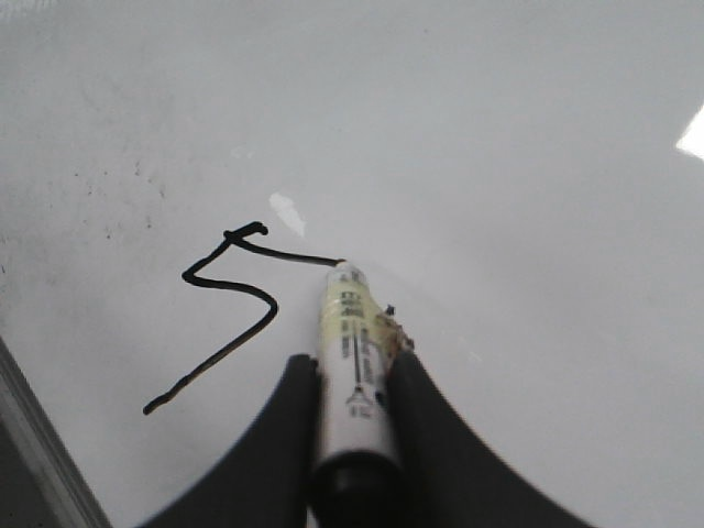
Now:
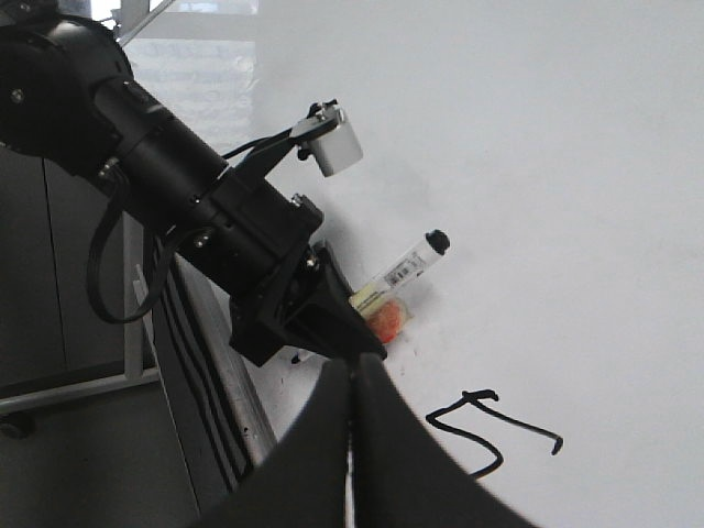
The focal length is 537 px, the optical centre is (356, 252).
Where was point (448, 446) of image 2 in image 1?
[214, 306]
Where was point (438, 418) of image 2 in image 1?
[198, 273]
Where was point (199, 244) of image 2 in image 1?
moved
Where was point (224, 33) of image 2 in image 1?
out of view
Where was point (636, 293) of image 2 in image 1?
[418, 54]
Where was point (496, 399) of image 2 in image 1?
[265, 233]
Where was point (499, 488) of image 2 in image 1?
[277, 342]
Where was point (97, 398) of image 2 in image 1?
out of view
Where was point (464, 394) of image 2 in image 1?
[226, 235]
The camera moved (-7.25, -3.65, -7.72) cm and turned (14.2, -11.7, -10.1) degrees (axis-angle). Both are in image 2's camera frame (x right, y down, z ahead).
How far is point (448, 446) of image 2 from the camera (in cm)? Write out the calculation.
Match in image 1: (214, 306)
Lens distortion: small
Corrected for the turn = (214, 306) rotated by (-14.2, 11.7, 10.1) degrees = (303, 425)
Shift in x = 303 - 448 = -145 px
Pixels from centre = 303 - 356 = -53 px
Depth = (focal length * move right - pixels from centre * move ahead) / shift = (537 * (-7.25) - (-53) * (-7.72)) / (-145) = (-3893.25 - 409.16) / (-145) = -4302.41 / (-145) = 29.7 cm
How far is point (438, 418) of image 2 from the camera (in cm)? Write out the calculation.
Match in image 1: (198, 273)
Lens distortion: small
Corrected for the turn = (198, 273) rotated by (-14.2, 11.7, 10.1) degrees = (295, 388)
Shift in x = 295 - 438 = -143 px
Pixels from centre = 295 - 356 = -61 px
Depth = (focal length * move right - pixels from centre * move ahead) / shift = (537 * (-7.25) - (-61) * (-7.72)) / (-143) = (-3893.25 - 470.92) / (-143) = -4364.17 / (-143) = 30.5 cm
